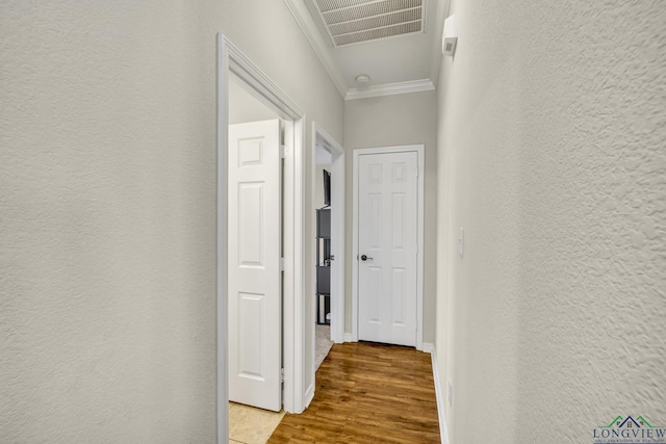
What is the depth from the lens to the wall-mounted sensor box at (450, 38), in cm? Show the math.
Edges: (451, 14), (448, 56)
True span parallel to the image plane ≈ 21.5 cm
Apparent span = √((451 - 448)² + (56 - 14)²) = 42 px
Focal length ≈ 300 px
Distance from the camera = focal length · true span / apparent span = 300 · 21.5 / 42 = 153.6 cm
